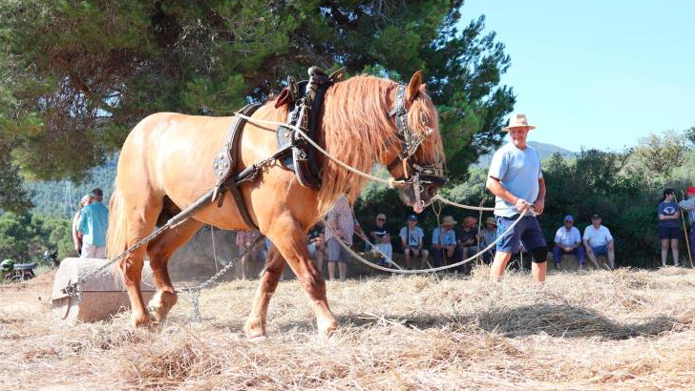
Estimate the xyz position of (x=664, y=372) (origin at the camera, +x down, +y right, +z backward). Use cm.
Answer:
(84, 150, -290)

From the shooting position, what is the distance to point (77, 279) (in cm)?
553

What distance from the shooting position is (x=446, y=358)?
10.6ft

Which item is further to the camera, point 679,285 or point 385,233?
point 385,233

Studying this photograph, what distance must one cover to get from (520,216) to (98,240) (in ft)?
20.4

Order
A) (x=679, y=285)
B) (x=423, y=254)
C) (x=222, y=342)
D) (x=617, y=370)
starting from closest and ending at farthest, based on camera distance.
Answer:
(x=617, y=370) < (x=222, y=342) < (x=679, y=285) < (x=423, y=254)

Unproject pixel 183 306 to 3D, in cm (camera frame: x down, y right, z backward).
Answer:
(128, -188, -706)

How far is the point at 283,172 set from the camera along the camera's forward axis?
160 inches

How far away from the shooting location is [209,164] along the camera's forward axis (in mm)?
4555

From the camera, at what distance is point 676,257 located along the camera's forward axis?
11914mm

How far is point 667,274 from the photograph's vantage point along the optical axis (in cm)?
988

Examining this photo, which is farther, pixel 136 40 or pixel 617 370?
pixel 136 40

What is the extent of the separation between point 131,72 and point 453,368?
991 cm

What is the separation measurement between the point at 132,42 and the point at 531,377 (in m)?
9.01

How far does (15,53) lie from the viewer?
955 centimetres

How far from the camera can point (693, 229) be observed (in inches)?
464

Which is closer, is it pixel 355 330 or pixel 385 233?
pixel 355 330

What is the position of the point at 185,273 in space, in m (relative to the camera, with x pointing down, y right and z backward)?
(1.53, -3.19, -12.11)

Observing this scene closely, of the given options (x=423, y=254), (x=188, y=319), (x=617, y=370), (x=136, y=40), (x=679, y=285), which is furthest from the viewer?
(x=423, y=254)

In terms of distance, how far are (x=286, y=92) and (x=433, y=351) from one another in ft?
6.60

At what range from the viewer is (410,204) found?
3.86 meters

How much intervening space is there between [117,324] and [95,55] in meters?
7.00

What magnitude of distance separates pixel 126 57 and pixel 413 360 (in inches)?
387
